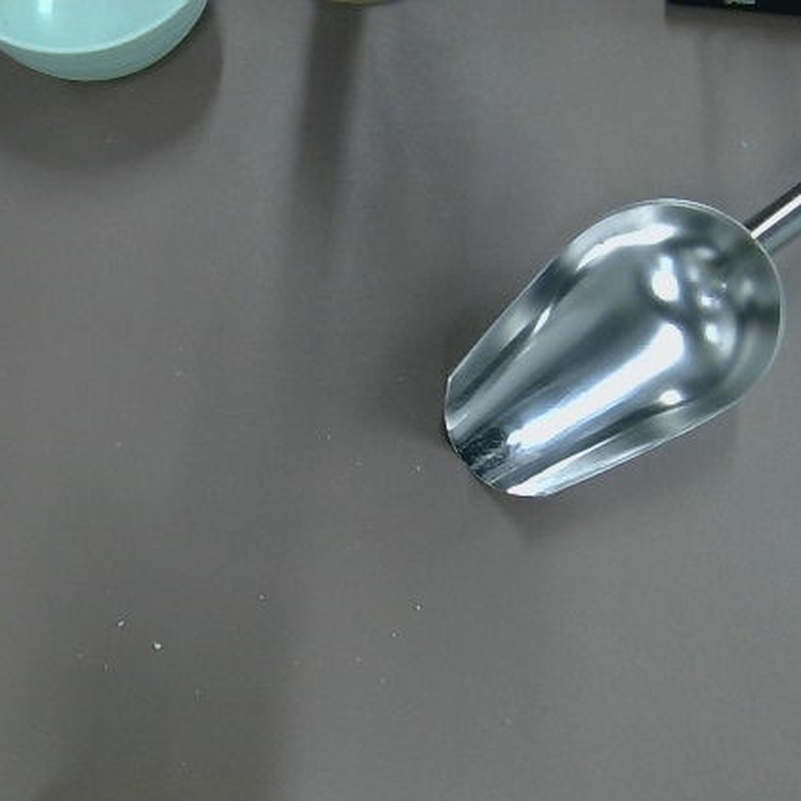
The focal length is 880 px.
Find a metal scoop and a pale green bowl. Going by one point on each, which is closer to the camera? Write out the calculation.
Metal scoop: at (649, 325), depth ≈ 38.6 cm
Pale green bowl: at (77, 29), depth ≈ 45.1 cm
Comparison: 38.6 < 45.1
Closer: metal scoop
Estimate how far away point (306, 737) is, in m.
0.387
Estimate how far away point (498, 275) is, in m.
0.419
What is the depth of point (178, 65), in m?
0.448
